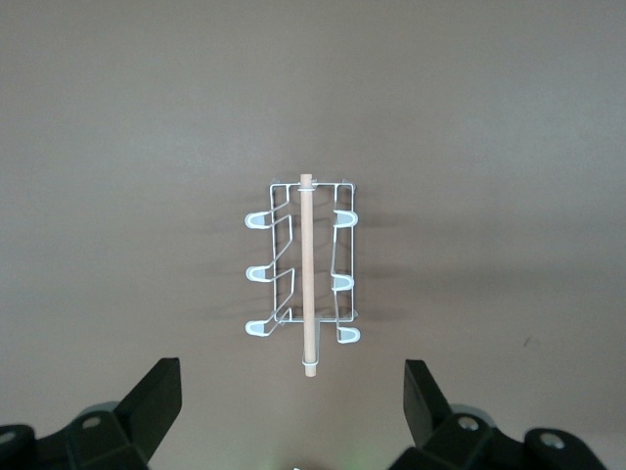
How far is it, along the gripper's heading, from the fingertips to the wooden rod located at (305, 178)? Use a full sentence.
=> Projected onto the approach axis, the distance from the fingertips to the wooden rod located at (305, 178) comes to 28.3 centimetres.
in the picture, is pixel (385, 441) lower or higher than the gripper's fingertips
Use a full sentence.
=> Pixel (385, 441) is lower in the picture.
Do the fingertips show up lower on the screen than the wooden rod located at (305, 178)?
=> Yes.
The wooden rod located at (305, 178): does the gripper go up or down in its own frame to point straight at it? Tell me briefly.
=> Go up.
